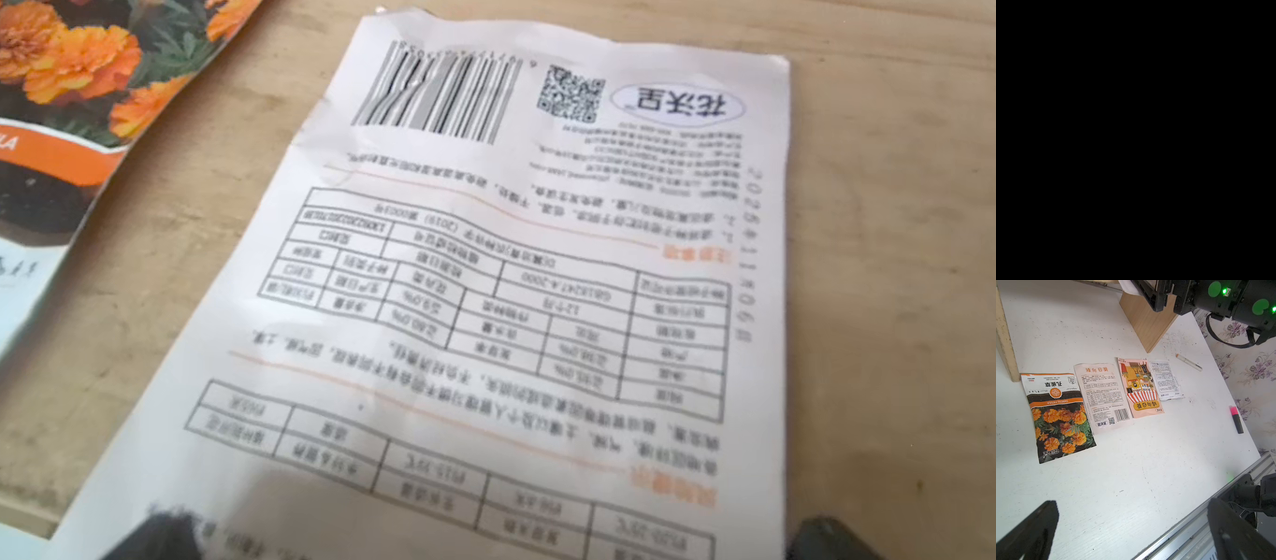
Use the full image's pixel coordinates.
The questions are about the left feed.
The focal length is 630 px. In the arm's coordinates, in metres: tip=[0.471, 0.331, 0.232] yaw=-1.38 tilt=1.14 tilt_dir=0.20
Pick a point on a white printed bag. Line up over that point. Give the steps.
White printed bag: at (507, 314)
Where the gripper would land: (482, 557)
Gap right in the picture ≈ 0.005 m
Gap up in the picture ≈ 0.040 m
Picture right, in the arm's axes = (cos(yaw), sin(yaw)) = (cos(-1.38), sin(-1.38)) = (0.190, -0.982)
Picture up, in the arm's axes = (-sin(yaw), cos(yaw)) = (0.982, 0.190)
Move = gap right × picture right + gap up × picture up = 0.005 × (0.190, -0.982) + 0.040 × (0.982, 0.190) = (0.040, 0.003) m
Target = tip + move = (0.471, 0.331) + (0.040, 0.003) = (0.511, 0.334) m
Length of the move = √(0.040² + 0.003²) = 0.040 m
Lined up before moving (within 0.02 m)? 0.040 ≥ 0.02, so no
